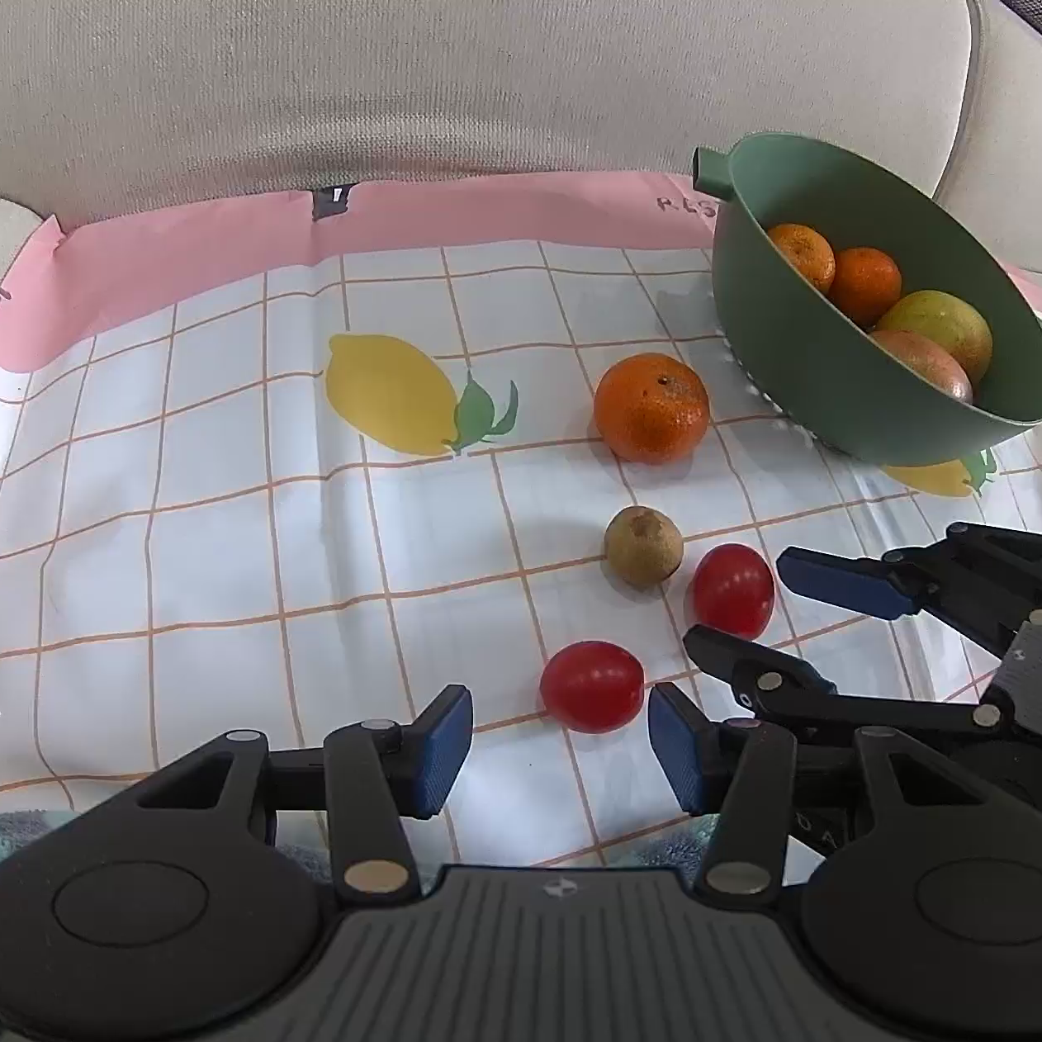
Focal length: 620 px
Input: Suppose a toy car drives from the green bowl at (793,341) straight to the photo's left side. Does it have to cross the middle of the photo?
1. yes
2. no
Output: 1
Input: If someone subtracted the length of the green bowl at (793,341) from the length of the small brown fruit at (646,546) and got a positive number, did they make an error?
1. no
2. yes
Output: 2
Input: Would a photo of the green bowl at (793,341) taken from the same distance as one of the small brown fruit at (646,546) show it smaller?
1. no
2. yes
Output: 1
